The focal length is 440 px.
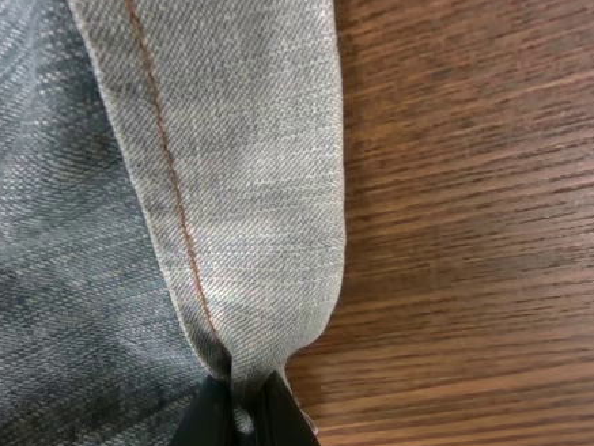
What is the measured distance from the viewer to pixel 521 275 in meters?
0.084

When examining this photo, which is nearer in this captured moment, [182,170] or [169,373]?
[182,170]

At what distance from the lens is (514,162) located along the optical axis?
0.246 feet

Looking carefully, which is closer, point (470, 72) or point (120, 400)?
point (470, 72)

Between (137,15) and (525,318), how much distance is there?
87 millimetres

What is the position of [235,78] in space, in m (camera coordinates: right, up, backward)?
(-0.010, 0.023, -0.068)

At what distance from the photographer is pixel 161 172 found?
75mm

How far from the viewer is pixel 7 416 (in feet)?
0.357

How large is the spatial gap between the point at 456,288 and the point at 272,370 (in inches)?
1.52

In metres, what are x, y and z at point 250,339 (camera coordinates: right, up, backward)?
(-0.009, -0.023, -0.088)

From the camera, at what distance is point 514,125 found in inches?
2.84

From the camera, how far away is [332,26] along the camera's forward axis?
0.065m

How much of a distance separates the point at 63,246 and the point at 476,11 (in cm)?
8.2

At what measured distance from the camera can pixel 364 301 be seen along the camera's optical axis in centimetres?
8.9

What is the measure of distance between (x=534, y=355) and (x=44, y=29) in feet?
0.352

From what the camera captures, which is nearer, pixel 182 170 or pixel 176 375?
pixel 182 170

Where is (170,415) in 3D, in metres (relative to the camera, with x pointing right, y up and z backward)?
(-0.031, -0.047, -0.104)

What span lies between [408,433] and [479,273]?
46mm

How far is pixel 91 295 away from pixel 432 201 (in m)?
0.070

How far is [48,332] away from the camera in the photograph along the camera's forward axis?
0.095 meters

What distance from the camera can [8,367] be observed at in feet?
0.331
